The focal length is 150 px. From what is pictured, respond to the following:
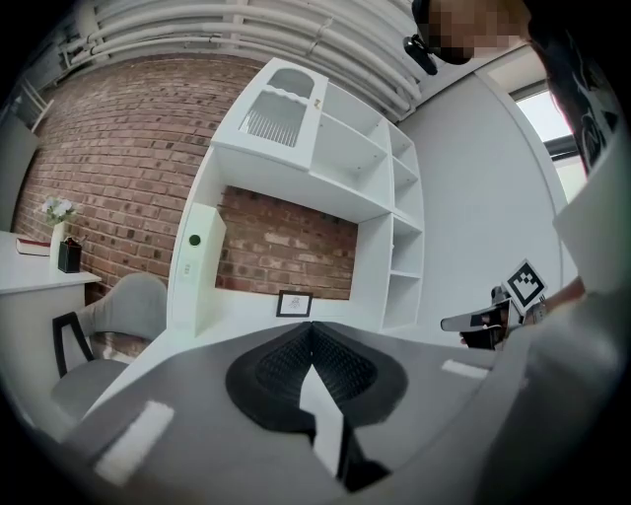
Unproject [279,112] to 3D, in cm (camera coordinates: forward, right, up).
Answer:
(39.7, -11.5, 47.2)

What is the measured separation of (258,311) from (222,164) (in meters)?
0.562

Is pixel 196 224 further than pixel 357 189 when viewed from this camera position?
No

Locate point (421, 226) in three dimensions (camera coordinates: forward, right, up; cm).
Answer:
(71.0, 59.8, 13.0)

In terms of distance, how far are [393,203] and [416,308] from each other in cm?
53.6

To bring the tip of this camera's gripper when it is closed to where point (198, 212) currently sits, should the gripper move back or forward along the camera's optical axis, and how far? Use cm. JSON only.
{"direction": "forward", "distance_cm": 18.0}

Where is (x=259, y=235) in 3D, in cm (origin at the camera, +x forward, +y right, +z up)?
(66.1, -24.5, 6.8)

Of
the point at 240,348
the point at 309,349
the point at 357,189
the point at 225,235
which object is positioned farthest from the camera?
the point at 357,189

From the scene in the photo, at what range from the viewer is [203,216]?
0.296 metres

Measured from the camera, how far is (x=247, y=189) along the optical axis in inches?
25.37

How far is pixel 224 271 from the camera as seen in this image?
1.930 ft

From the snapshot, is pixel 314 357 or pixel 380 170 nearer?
pixel 314 357

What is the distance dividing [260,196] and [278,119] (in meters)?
0.354

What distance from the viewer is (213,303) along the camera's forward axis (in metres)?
0.491

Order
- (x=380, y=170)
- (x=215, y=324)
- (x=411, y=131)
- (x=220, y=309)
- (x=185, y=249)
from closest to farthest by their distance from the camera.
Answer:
(x=185, y=249) < (x=215, y=324) < (x=220, y=309) < (x=380, y=170) < (x=411, y=131)

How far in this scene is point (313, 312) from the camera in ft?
2.168

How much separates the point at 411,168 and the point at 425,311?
39.62 inches

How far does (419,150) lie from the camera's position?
1088 mm

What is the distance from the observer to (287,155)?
39.2cm

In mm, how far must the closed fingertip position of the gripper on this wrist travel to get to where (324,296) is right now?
706

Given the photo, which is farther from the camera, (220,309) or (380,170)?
(380,170)

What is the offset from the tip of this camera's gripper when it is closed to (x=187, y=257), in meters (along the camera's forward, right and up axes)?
(0.167, -0.290, 0.035)

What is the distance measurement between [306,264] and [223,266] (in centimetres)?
38.9

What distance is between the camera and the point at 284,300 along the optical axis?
0.585 m

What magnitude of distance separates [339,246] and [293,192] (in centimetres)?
40.9

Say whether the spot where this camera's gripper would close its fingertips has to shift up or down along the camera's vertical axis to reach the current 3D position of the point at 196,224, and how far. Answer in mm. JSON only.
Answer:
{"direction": "up", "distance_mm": 112}

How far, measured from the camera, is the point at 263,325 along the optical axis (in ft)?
1.497
